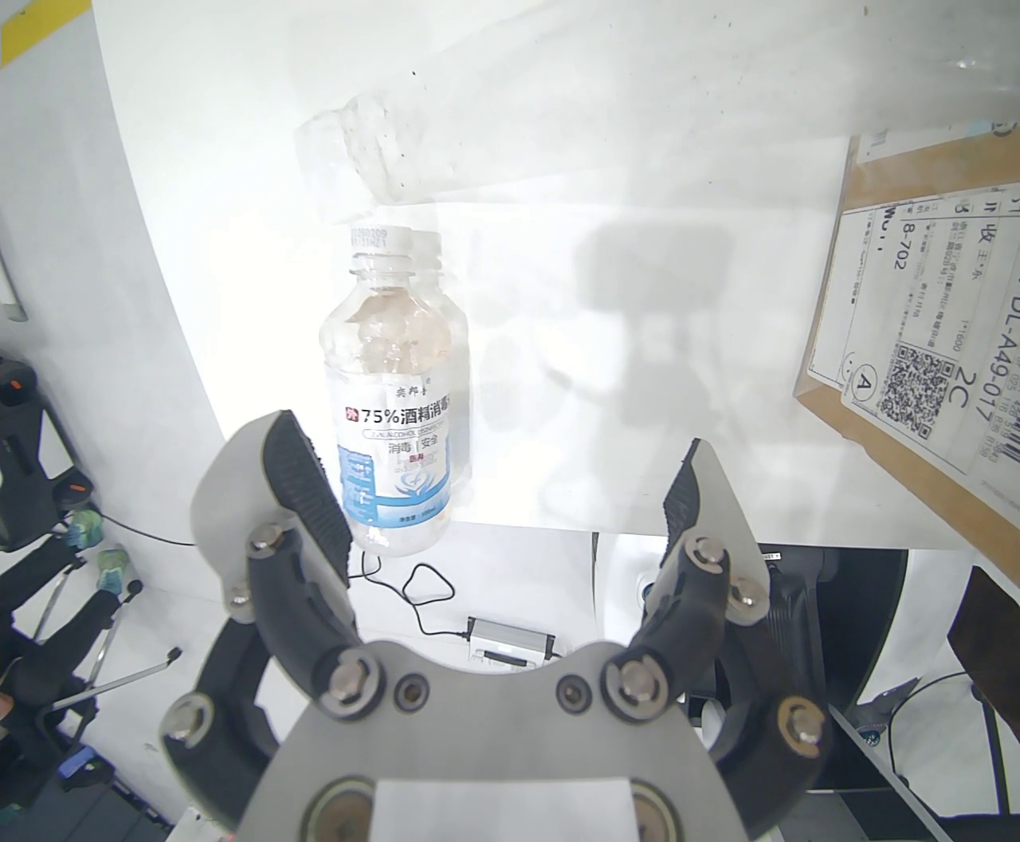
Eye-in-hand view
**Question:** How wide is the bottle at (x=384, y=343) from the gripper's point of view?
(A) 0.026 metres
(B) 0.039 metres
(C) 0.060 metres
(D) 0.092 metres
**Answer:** (C) 0.060 metres

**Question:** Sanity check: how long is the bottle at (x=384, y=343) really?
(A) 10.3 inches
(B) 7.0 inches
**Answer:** (B) 7.0 inches

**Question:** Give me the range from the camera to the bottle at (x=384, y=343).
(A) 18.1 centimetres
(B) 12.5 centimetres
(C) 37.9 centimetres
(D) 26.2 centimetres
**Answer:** (A) 18.1 centimetres

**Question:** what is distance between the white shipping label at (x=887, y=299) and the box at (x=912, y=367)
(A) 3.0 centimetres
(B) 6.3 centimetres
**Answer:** (A) 3.0 centimetres

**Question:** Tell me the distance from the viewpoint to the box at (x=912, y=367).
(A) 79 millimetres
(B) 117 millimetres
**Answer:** (B) 117 millimetres

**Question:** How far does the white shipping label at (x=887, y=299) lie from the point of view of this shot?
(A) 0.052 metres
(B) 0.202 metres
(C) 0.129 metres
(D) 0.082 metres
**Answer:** (C) 0.129 metres

